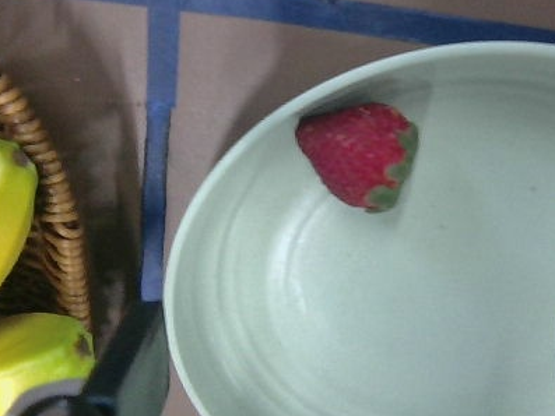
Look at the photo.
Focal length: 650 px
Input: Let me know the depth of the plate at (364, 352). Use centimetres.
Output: 24
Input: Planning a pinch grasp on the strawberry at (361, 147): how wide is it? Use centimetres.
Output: 3
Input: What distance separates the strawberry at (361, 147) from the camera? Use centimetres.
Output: 18
